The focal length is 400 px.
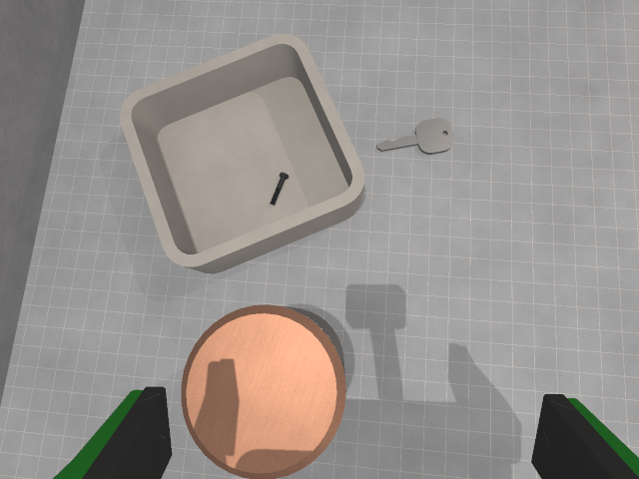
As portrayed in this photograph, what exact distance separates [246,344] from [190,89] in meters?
0.20

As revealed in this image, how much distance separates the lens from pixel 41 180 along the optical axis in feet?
2.51

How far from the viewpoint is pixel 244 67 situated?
290 mm

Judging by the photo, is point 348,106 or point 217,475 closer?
point 217,475

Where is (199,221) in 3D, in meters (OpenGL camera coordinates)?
(-0.090, 0.014, -0.302)

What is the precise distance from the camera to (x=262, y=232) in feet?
0.84

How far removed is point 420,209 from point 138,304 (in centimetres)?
22.0

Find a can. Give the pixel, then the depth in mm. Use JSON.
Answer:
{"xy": [265, 390], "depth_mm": 174}

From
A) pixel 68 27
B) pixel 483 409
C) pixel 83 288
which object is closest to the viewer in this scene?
pixel 483 409

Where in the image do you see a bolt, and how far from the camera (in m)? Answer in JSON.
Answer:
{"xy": [279, 187], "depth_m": 0.298}

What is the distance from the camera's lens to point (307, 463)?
0.560 feet

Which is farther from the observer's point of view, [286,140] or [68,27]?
[68,27]

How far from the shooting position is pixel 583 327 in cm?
27.6

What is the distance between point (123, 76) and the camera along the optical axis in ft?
1.09

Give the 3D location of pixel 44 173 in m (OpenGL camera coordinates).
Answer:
(-0.529, 0.128, -0.772)

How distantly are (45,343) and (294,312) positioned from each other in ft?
0.73

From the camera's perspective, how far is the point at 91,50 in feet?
1.11

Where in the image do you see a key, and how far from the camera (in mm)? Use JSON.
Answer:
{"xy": [424, 138], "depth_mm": 304}

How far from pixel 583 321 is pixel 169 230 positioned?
287 mm

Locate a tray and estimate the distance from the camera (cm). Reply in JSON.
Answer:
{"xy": [239, 154], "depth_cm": 31.0}

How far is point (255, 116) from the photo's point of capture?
0.32m
